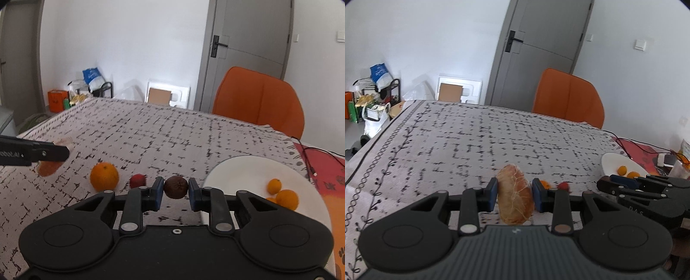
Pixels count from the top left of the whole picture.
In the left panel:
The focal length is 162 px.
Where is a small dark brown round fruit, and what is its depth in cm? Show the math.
Position in the image: (175, 187)
Opposite edges: (175, 175), (175, 199)
Size in the image = 199 − 175 = 24 px
True size ≈ 1.9 cm
Distance from the camera = focal length × true size / size in the image = 162 × 1.9 / 24 = 12.8 cm
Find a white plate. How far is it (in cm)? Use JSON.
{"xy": [243, 172], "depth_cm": 23.2}
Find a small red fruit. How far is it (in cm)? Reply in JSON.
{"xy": [137, 181], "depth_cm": 20.4}
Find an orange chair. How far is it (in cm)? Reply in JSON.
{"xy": [258, 99], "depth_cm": 66.7}
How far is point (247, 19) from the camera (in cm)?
111.8
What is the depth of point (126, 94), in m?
1.597
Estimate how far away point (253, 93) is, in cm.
65.3
